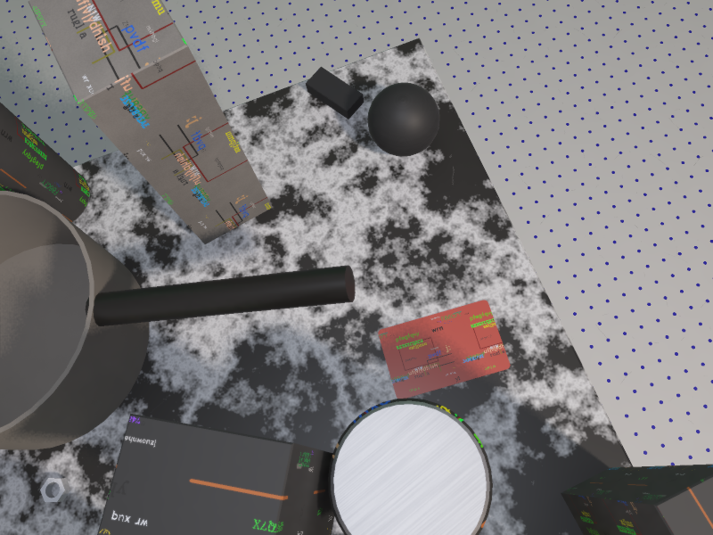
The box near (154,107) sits 34.6 cm from the camera.
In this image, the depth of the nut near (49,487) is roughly 45.7 cm.
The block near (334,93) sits 52.8 cm from the camera.
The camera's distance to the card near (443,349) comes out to 46.7 cm.
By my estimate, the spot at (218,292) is 37.9 cm from the camera.
